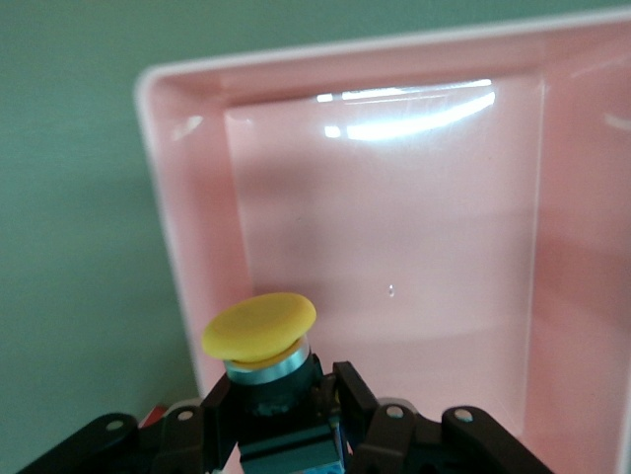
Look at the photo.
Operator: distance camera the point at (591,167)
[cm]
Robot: 21.4
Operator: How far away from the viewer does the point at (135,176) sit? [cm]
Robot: 28.6
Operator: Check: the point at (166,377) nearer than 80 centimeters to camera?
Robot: yes
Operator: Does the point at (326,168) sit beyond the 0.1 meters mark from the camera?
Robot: yes
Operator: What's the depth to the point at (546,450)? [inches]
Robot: 11.3
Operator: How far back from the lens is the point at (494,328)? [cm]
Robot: 30.0
